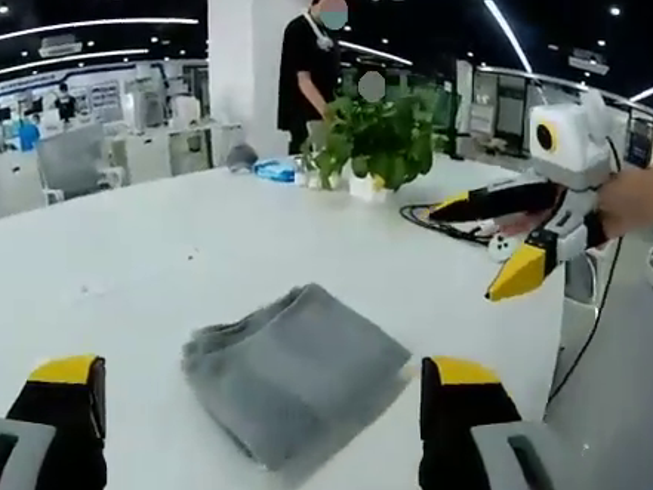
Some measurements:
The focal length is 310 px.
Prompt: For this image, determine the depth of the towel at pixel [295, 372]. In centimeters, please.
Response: 31.3 centimeters, roughly.

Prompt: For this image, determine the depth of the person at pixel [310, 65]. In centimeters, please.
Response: 158.2 centimeters, roughly.

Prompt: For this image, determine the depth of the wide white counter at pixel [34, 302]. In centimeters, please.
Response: 33.5 centimeters, roughly.

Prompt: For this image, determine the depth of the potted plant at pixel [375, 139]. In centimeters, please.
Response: 75.1 centimeters, roughly.

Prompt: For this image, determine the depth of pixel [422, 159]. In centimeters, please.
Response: 73.7 centimeters, roughly.

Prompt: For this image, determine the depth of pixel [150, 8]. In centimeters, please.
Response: 328.1 centimeters, roughly.

